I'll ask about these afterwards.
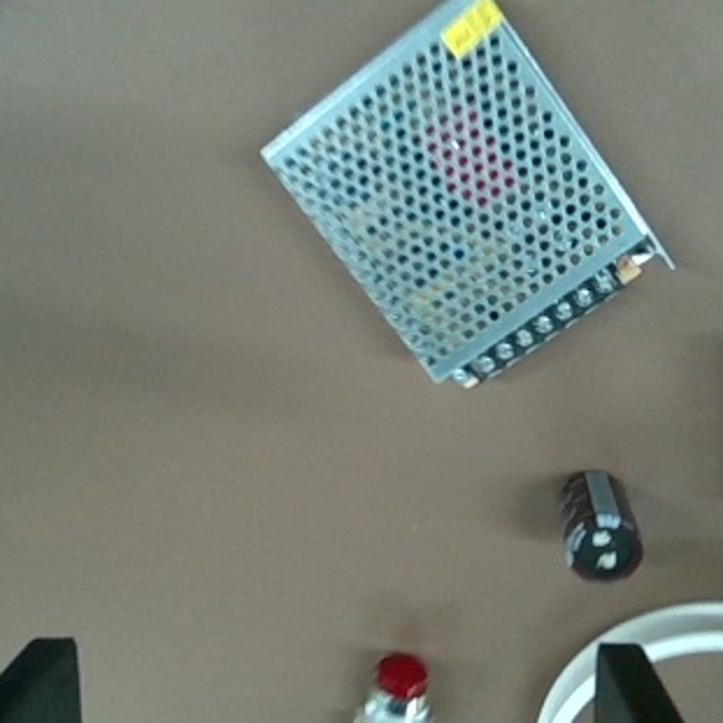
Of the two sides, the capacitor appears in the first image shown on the right.
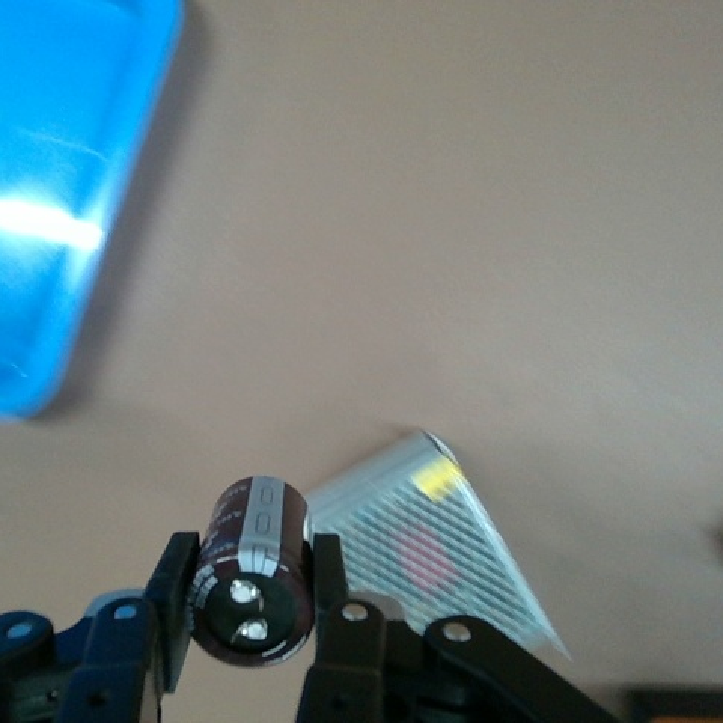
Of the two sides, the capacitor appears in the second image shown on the left.
